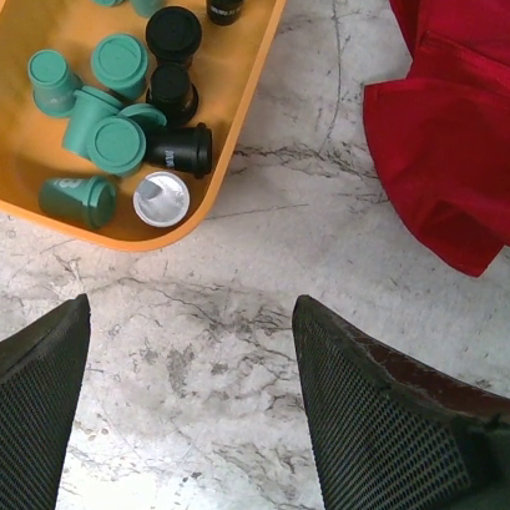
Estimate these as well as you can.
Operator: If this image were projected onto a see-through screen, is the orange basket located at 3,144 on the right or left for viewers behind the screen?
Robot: Right
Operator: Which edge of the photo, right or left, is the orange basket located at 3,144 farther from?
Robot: Right
